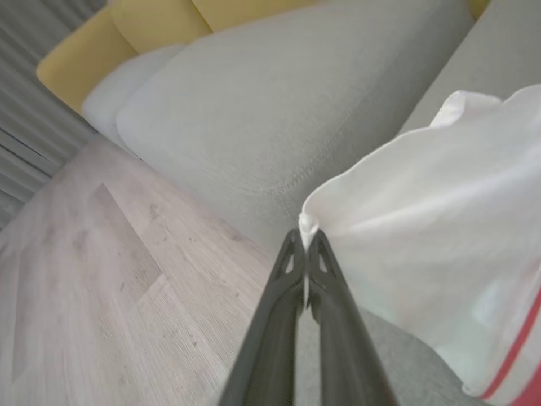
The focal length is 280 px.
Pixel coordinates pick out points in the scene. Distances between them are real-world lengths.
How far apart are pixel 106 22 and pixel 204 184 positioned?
212.6 cm

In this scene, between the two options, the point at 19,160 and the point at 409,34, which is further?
the point at 19,160

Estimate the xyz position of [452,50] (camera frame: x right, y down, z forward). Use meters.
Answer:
(0.305, -0.259, 0.430)

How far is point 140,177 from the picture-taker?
1.570 meters

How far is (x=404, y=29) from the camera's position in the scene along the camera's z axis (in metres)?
0.416

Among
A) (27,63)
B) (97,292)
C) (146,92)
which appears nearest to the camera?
(146,92)

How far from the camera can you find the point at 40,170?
273.5cm

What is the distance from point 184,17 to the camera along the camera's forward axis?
1.293 meters

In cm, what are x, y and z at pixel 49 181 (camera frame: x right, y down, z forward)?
(-200.9, -19.0, 270.4)

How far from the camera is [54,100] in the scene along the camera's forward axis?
2.659m

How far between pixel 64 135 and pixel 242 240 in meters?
2.758

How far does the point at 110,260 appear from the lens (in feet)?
3.935

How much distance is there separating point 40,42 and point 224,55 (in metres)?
2.718

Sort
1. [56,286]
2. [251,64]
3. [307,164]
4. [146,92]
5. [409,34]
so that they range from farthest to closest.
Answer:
[56,286]
[146,92]
[251,64]
[409,34]
[307,164]

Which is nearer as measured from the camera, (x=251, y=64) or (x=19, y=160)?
(x=251, y=64)

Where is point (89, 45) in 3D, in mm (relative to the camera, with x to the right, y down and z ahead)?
(-1211, -1062, 1990)

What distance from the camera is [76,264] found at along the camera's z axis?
4.444ft

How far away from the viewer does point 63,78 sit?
2.005m

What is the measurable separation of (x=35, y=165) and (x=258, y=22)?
282.0cm

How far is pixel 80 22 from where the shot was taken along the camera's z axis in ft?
8.530

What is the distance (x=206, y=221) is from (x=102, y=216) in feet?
2.723

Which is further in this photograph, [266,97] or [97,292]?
[97,292]

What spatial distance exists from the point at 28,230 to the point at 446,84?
2.695 meters
